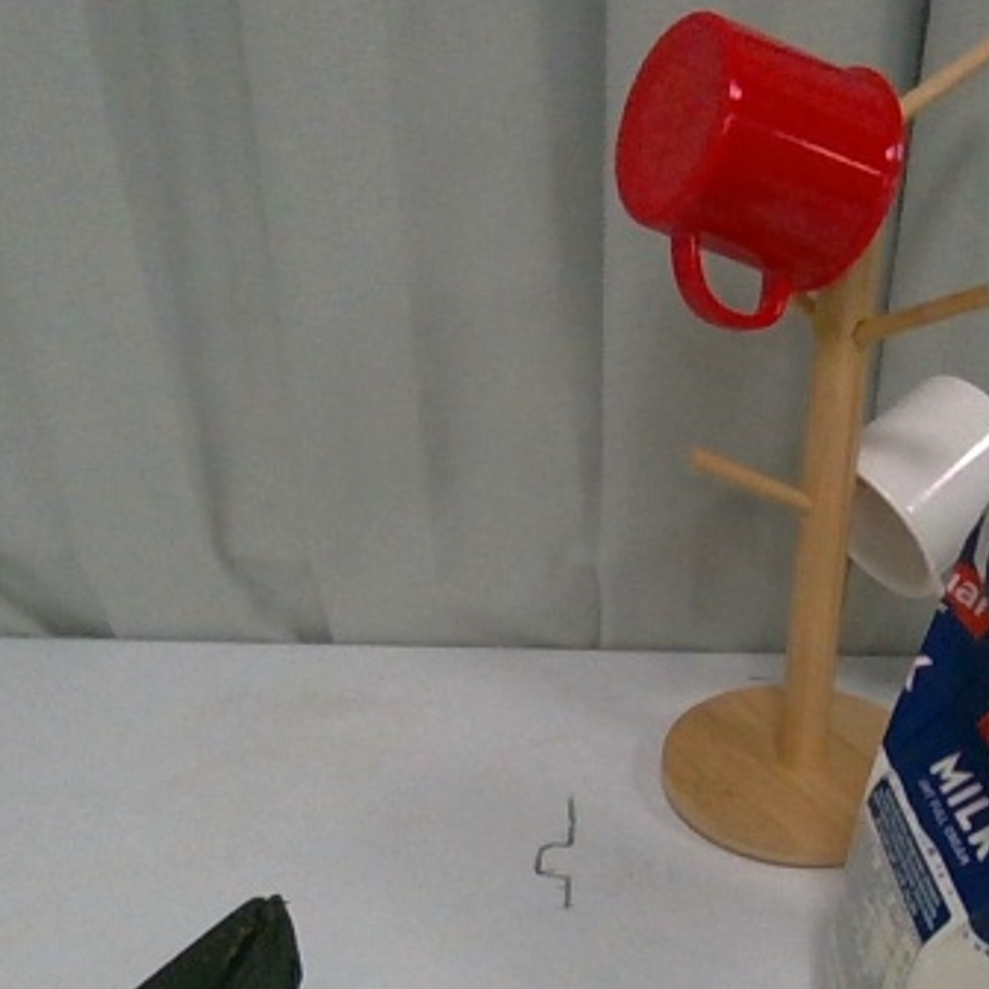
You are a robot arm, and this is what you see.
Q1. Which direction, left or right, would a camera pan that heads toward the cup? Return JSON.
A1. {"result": "right"}

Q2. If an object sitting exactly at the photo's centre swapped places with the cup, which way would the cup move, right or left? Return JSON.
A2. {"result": "left"}

